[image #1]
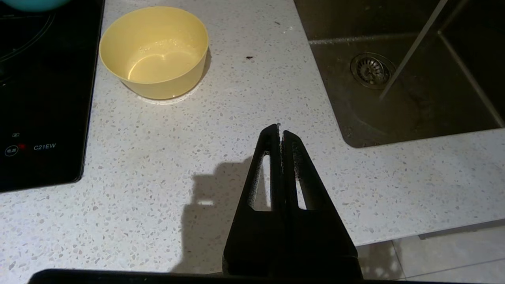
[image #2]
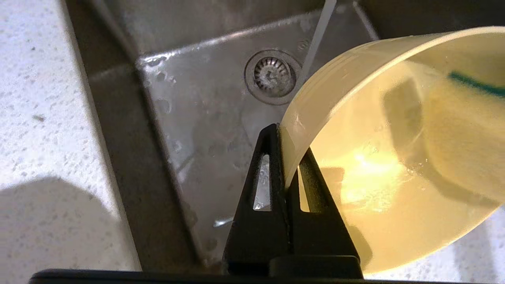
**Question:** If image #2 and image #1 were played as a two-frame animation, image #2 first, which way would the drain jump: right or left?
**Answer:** right

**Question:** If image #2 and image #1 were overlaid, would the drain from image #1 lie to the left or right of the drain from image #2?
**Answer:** right

